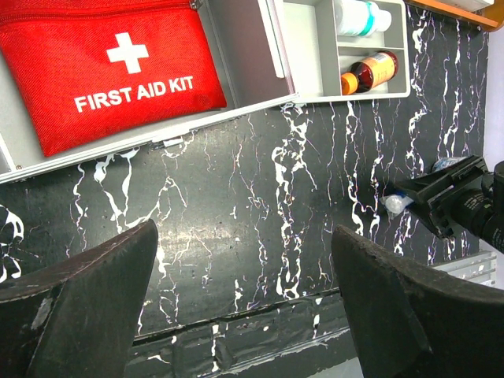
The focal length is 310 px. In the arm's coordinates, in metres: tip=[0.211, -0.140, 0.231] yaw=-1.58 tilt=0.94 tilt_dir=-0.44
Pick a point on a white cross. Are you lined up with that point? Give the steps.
White cross: at (128, 53)
Going straight down, the gripper lands at: (149, 199)
Error right in the picture ≈ -0.025 m
Error up in the picture ≈ 0.140 m
Picture right, in the arm's axes = (cos(yaw), sin(yaw)) = (cos(-1.58), sin(-1.58)) = (-0.009, -1.000)
Picture up, in the arm's axes = (-sin(yaw), cos(yaw)) = (1.000, -0.009)
Move = error right · picture right + error up · picture up = -0.025 · (-0.009, -1.000) + 0.140 · (1.000, -0.009) = (0.140, 0.024) m
Target = tip + move = (0.211, -0.140) + (0.140, 0.024) = (0.351, -0.116) m
Distance to move = √(0.140² + 0.024²) = 0.142 m
Lined up (within 0.02 m)? 0.142 ≥ 0.02, so no
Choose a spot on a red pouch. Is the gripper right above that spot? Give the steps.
Red pouch: at (102, 68)
Going straight down, the gripper lands at: (149, 199)
Error right in the picture ≈ -0.048 m
Error up in the picture ≈ 0.122 m
Picture right, in the arm's axes = (cos(yaw), sin(yaw)) = (cos(-1.58), sin(-1.58)) = (-0.009, -1.000)
Picture up, in the arm's axes = (-sin(yaw), cos(yaw)) = (1.000, -0.009)
Move = error right · picture right + error up · picture up = -0.048 · (-0.009, -1.000) + 0.122 · (1.000, -0.009) = (0.122, 0.047) m
Target = tip + move = (0.211, -0.140) + (0.122, 0.047) = (0.333, -0.093) m
Distance to move = √(0.122² + 0.047²) = 0.131 m
Lined up (within 0.02 m)? 0.131 ≥ 0.02, so no
